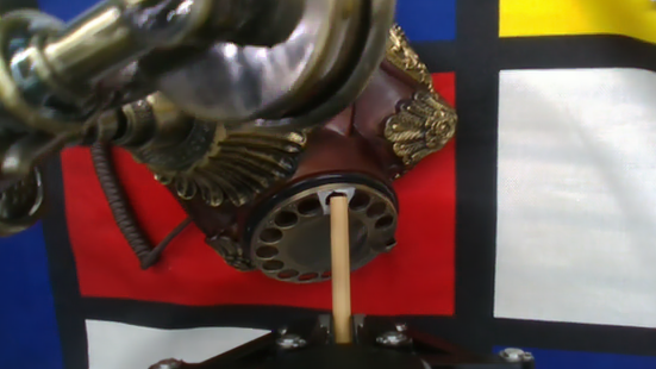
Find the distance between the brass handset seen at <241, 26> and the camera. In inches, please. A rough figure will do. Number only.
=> 4
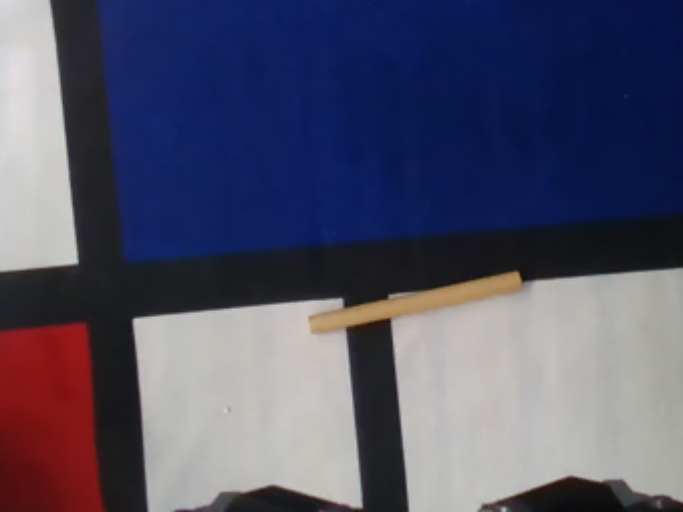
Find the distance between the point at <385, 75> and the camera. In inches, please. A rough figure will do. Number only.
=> 17
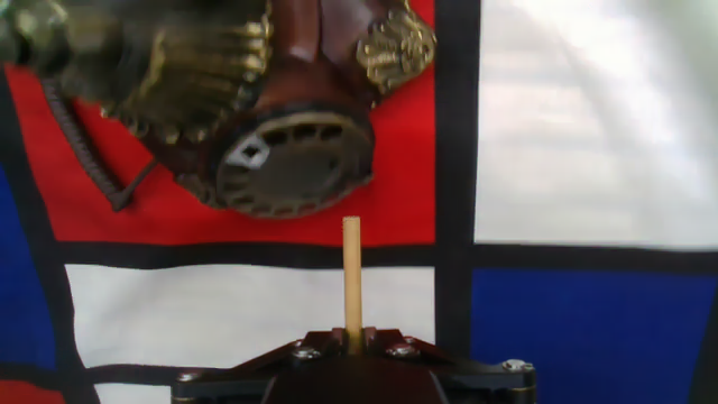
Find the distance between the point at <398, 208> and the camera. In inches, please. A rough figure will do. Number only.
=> 14
